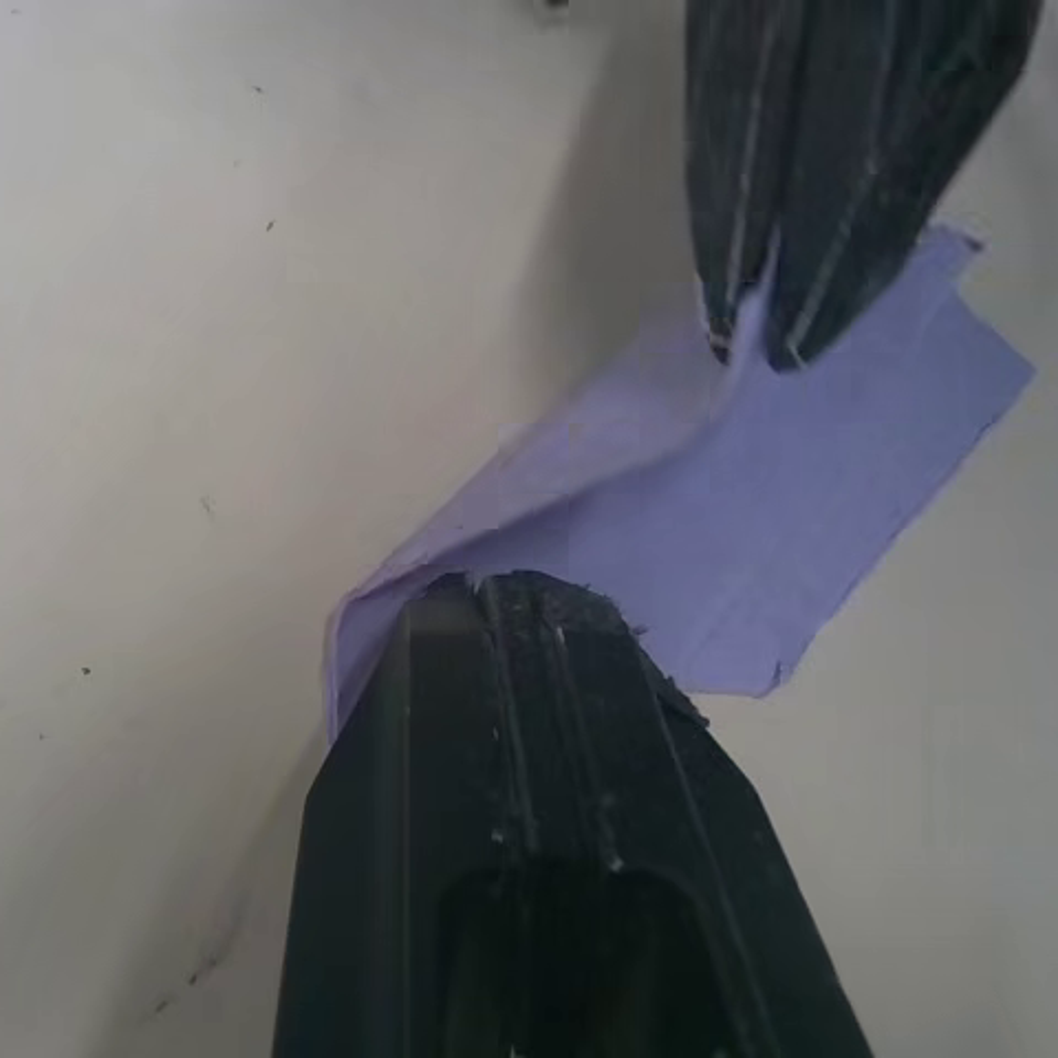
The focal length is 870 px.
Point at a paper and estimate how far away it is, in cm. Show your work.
Pixel: (719, 497)
Endpoints: (573, 399), (797, 660)
Apparent size = √((797 - 573)² + (660 - 399)²) = 344 px
Physical size ≈ 4.4 cm
Depth = focal length × physical size / apparent size = 870 × 4.4 / 344 = 11.1 cm
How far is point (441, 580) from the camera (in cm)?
9.7
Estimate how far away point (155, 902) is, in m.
0.090
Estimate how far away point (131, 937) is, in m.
0.088
